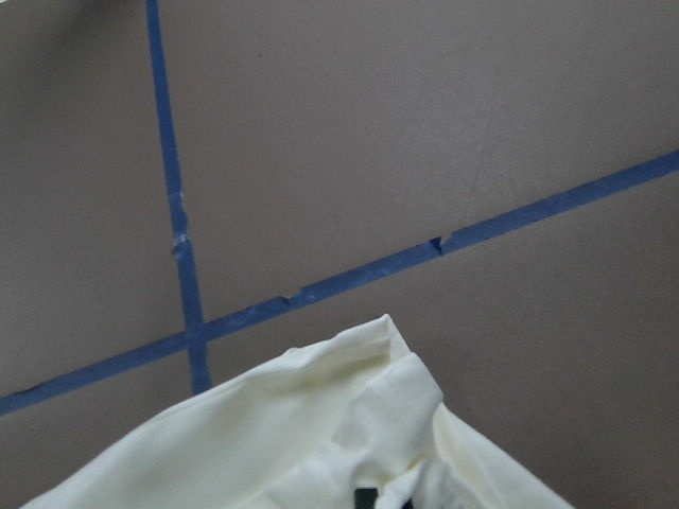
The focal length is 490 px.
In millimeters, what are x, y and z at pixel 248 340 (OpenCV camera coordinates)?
(-44, 42, 234)

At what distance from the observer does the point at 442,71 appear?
0.961 ft

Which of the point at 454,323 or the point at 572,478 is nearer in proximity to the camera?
the point at 572,478

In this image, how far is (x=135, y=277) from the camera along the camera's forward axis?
0.890 ft

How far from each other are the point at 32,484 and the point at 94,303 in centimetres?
9.0

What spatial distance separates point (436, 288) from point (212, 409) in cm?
11.2

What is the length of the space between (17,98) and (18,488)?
29.7 cm

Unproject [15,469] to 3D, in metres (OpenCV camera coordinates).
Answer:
(-0.154, 0.102, 0.231)

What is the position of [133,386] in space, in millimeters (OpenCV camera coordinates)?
(-101, 65, 237)

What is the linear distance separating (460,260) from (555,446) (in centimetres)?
8.7

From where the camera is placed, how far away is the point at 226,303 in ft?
0.816

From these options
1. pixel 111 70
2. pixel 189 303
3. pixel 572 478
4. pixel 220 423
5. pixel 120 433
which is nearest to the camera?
pixel 572 478

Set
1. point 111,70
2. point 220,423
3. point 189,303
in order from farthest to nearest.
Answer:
point 111,70 → point 189,303 → point 220,423

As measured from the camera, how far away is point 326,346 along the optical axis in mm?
208

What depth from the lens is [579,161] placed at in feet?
0.797

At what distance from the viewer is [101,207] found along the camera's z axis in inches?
11.99

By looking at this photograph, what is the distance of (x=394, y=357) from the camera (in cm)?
20.6

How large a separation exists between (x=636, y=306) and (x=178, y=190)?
24.7 centimetres

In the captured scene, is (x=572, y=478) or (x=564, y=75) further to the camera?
(x=564, y=75)

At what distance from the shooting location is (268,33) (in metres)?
0.349

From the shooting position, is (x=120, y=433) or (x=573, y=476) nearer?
(x=573, y=476)

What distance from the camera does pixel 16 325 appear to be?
10.76 inches

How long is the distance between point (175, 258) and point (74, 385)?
0.264ft
